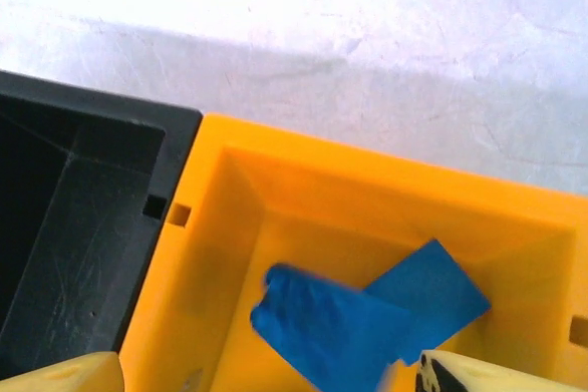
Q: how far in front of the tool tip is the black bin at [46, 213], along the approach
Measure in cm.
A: ~13 cm.
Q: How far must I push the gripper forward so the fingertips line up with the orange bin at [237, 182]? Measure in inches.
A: ~3 in.
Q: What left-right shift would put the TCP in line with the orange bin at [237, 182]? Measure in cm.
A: 1 cm left.
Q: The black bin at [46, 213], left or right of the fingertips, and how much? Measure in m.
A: 0.12 m left.
